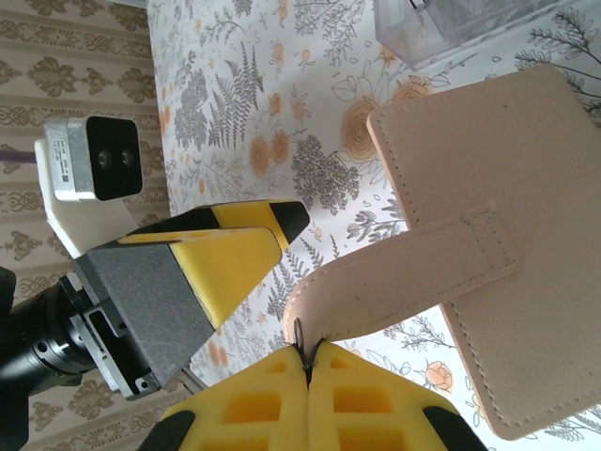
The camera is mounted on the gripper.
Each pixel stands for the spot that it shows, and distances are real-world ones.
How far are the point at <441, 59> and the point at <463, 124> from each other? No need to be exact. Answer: About 0.10 m
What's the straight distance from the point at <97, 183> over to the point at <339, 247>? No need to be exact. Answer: About 0.17 m
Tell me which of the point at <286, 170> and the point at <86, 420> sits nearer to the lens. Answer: The point at <286, 170>
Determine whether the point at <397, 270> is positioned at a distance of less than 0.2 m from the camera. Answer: Yes
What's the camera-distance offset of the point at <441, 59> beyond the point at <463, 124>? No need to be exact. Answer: About 0.07 m
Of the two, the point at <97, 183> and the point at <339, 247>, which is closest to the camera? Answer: The point at <97, 183>
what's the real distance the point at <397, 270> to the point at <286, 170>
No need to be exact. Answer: About 0.24 m
